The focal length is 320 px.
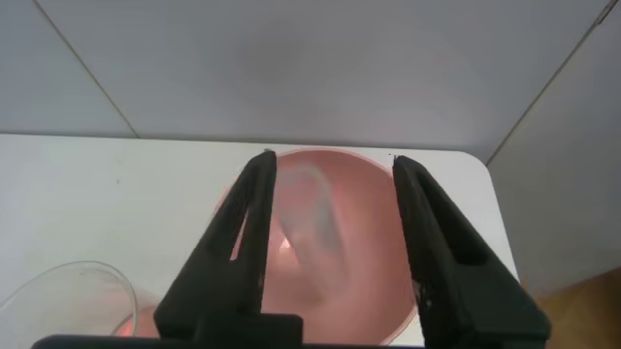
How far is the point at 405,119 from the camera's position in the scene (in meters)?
0.303

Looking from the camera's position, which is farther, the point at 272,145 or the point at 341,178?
the point at 272,145

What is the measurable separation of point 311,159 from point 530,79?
0.612ft

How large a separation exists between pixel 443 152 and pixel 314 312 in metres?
0.212

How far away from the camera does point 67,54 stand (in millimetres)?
274

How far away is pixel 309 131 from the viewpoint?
330 millimetres

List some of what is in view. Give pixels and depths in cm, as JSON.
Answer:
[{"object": "emptied tube", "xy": [312, 223], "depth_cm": 26.6}]

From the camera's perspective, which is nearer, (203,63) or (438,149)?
(203,63)

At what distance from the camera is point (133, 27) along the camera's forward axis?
24.5 centimetres

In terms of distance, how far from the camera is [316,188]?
262mm

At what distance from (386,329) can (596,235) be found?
1.645 ft

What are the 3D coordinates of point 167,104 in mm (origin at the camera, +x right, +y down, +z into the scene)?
(-141, -74, 315)

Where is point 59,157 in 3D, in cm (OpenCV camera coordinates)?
(-27.9, -2.3, 35.0)

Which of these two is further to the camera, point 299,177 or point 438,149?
point 438,149

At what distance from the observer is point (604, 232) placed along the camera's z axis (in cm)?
47.3

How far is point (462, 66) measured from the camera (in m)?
0.247

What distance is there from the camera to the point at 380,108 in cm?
29.3

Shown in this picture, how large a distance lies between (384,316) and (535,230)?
409 millimetres
